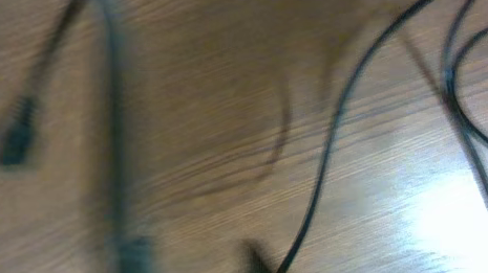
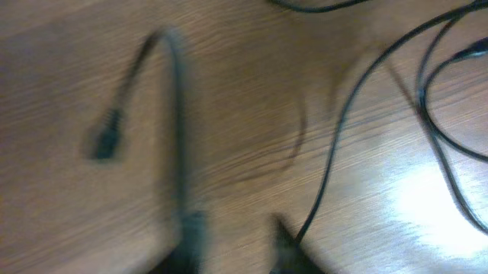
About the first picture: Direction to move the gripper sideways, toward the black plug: left.
